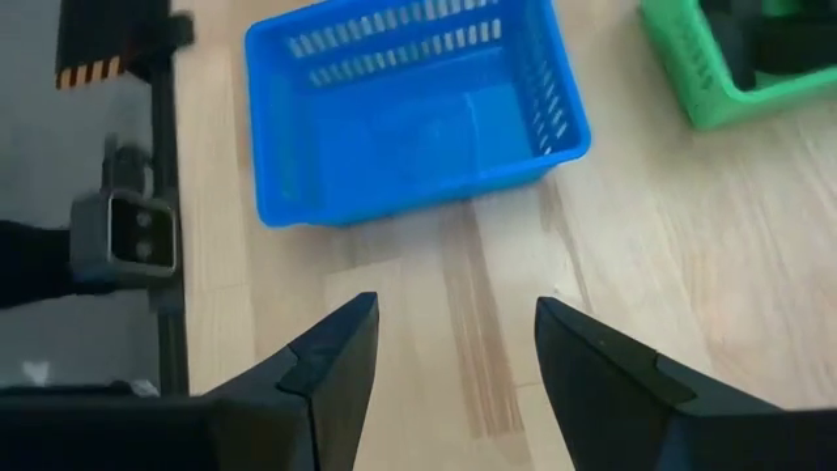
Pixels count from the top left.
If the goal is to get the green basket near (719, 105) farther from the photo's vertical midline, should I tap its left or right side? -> left
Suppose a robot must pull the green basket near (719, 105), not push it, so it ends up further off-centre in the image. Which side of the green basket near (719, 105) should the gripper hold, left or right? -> right
